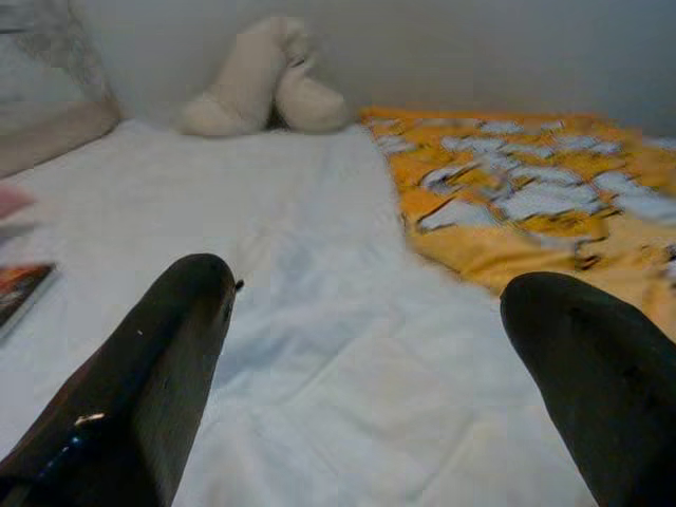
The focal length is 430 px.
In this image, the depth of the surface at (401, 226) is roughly 24.7 inches.
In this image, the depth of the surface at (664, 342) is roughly 2.7 inches.
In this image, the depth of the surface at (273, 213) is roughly 26.8 inches.
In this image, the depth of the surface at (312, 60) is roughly 47.3 inches.
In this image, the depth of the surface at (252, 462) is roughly 11.6 inches.
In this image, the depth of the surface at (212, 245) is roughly 22.9 inches.
